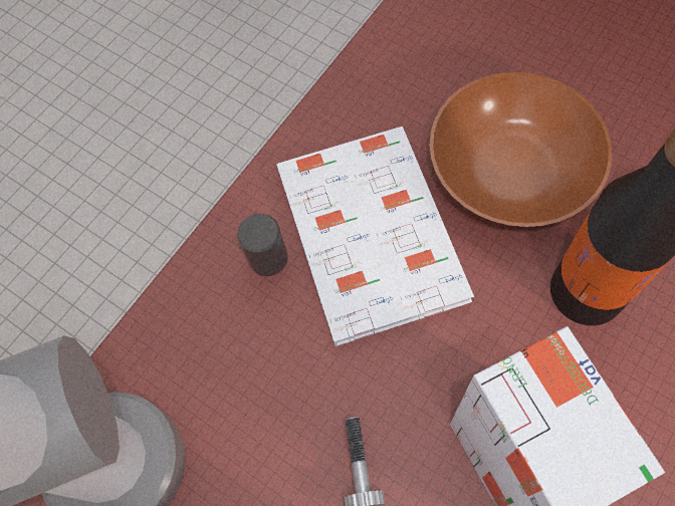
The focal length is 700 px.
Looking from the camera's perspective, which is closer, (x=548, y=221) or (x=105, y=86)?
(x=548, y=221)

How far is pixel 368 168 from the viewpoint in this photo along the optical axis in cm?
61.2

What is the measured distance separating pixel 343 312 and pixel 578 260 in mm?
183

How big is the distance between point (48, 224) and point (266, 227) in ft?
4.130

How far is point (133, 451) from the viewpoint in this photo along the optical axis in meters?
0.480

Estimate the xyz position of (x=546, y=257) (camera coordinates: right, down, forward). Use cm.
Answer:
(17.5, 0.4, 58.4)

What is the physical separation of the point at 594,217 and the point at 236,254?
29.4 centimetres

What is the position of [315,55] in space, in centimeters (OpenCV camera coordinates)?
(-5.5, -50.4, 179.9)

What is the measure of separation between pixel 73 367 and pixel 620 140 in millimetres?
491

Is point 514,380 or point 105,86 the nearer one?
point 514,380

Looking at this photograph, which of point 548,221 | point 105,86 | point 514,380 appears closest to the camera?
point 514,380

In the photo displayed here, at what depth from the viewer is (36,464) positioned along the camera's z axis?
13.72 inches

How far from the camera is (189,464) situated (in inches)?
21.05

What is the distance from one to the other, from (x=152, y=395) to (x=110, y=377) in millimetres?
38

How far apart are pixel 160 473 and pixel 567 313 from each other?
331 millimetres

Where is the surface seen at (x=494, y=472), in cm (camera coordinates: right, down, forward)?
(10.3, 14.3, 45.8)

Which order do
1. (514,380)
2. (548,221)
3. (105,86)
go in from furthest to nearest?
(105,86) > (548,221) > (514,380)

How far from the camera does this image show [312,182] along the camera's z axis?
610 mm

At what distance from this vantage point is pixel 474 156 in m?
0.622

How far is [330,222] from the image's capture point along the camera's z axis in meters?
0.594

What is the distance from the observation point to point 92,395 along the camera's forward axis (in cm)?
39.7

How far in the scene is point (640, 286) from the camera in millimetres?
483
